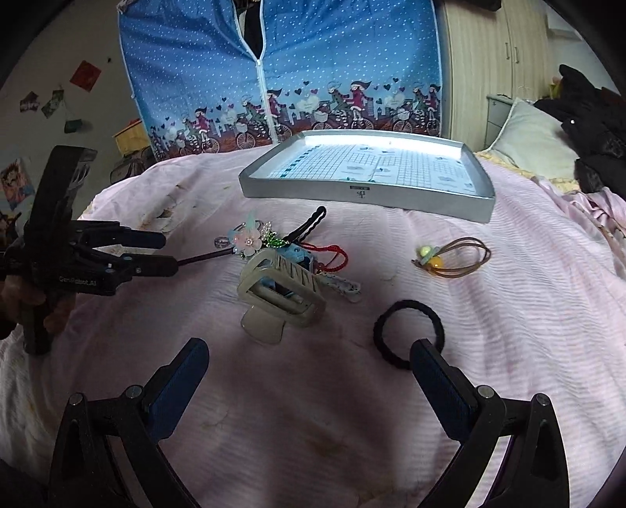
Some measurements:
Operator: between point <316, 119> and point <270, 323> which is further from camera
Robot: point <316, 119>
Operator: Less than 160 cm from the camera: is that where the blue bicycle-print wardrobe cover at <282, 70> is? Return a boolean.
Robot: true
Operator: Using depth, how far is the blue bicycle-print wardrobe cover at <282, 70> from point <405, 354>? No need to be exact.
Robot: 108 cm
